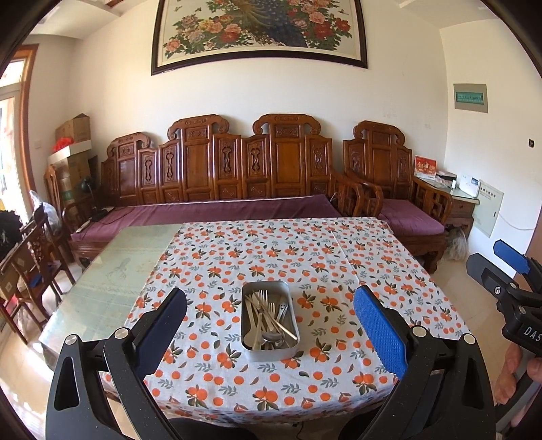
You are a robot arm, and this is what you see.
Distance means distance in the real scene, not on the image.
The spot at x=417, y=103 and the spot at x=336, y=370 sit about 217.0 cm from each other.
The z-distance from the camera to the spot at x=196, y=210 is 139.8 cm.
Out of the spot at x=426, y=227 and the spot at x=286, y=302, closest to the camera is the spot at x=286, y=302.
Looking through the camera, the spot at x=417, y=103 is about 132.2 cm away.
The spot at x=328, y=260 sits 70.5 cm from the camera.
The spot at x=196, y=210 and the spot at x=328, y=260 are 103.4 cm apart.
From the lens, the spot at x=365, y=355 is about 37.7 cm away.
